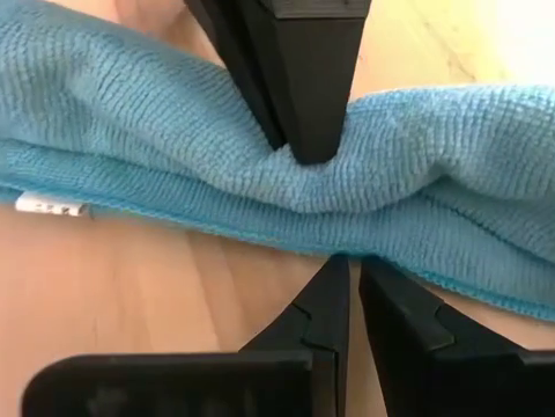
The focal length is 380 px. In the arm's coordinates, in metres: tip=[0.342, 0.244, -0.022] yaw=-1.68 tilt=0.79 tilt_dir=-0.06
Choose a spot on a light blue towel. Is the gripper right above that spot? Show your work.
Light blue towel: pixel (517, 189)
Going straight down, the gripper lands at: (365, 271)
Gap right in the image ≈ 0.037 m
Gap up in the image ≈ 0.014 m
Image right, in the arm's axes = (cos(yaw), sin(yaw)) = (cos(-1.68), sin(-1.68)) = (-0.109, -0.994)
Image up, in the arm's axes = (-sin(yaw), cos(yaw)) = (0.994, -0.109)
Move = gap right × image right + gap up × image up = 0.037 × (-0.109, -0.994) + 0.014 × (0.994, -0.109) = (0.010, -0.038) m
New position = tip + move = (0.342, 0.244) + (0.010, -0.038) = (0.352, 0.206) m
Length of the move = √(0.010² + (-0.038)²) = 0.039 m
Lined up (within 0.02 m)? 0.039 ≥ 0.02, so no
